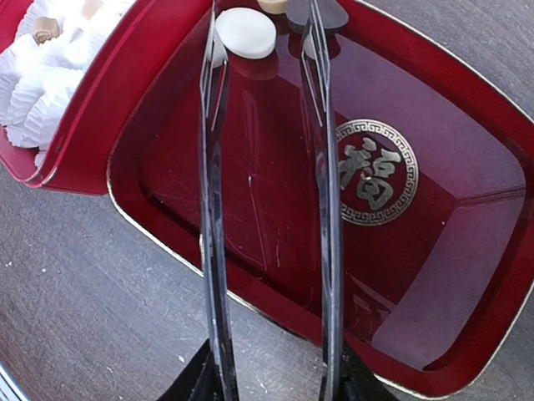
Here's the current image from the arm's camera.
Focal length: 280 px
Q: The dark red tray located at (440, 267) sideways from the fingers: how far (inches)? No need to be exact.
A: 4 right
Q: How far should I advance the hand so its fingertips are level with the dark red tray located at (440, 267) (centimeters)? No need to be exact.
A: 4
